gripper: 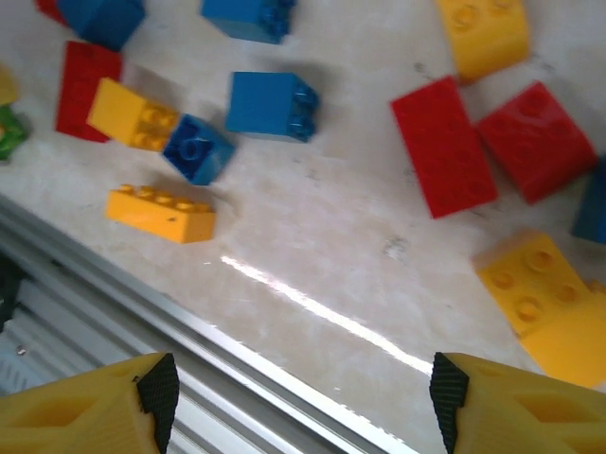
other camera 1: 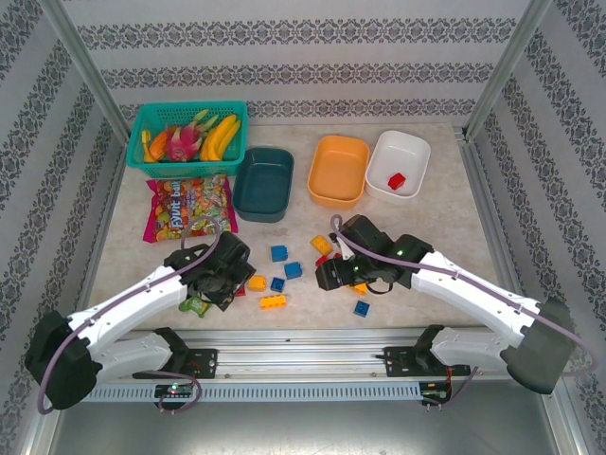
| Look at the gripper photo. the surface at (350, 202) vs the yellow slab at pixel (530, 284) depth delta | 64 millimetres |
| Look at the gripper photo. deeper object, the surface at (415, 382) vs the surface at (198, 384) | the surface at (198, 384) |
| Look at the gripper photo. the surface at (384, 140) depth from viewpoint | 206 millimetres |
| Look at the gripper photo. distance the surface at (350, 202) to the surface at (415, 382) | 109 millimetres |
